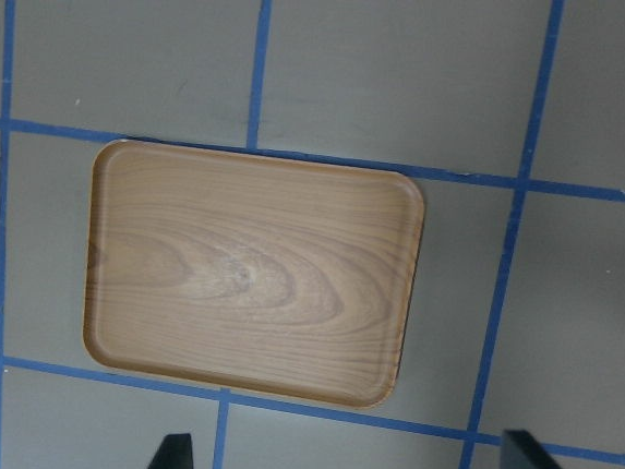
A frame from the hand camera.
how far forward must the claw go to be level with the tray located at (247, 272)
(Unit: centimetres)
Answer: about 32.6 centimetres
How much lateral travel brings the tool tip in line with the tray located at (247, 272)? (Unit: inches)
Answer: 2.7 inches to the left
